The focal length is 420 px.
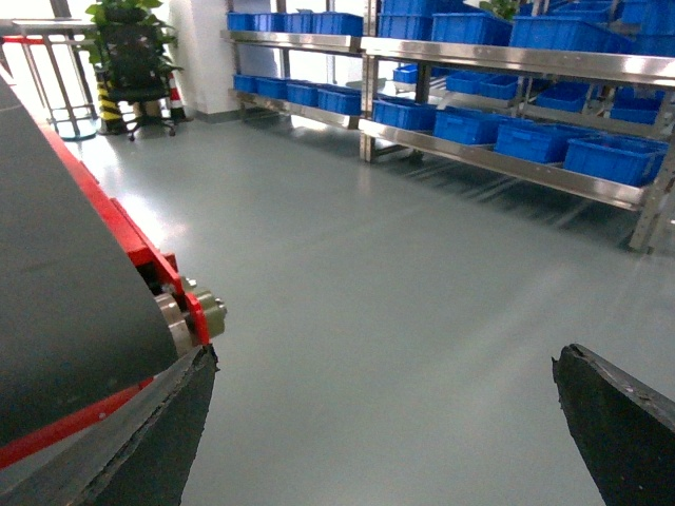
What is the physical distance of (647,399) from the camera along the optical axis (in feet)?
0.300

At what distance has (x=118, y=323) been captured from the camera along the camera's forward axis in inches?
18.10

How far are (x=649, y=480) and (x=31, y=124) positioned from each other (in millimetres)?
1508

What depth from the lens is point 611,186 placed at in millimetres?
2063

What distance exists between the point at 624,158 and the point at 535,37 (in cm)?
76.3

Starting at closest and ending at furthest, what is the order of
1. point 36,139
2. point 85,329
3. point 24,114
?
1. point 85,329
2. point 36,139
3. point 24,114

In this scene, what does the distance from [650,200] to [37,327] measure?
2477mm

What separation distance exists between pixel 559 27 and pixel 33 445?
2518 mm

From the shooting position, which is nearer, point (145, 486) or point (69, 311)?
point (145, 486)

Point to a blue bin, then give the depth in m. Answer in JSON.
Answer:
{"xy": [612, 158], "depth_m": 2.046}

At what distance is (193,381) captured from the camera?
8.5 centimetres

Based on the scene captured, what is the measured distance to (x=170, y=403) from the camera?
7.7 cm

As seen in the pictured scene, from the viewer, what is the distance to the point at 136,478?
68 millimetres

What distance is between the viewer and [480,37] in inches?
92.58

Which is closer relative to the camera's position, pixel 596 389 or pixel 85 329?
pixel 596 389

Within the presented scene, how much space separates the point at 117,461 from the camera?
0.064m

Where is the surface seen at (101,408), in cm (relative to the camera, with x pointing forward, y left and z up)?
(50.4, 29.0, -17.5)

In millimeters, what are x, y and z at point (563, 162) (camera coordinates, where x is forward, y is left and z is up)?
(2220, -1152, 525)
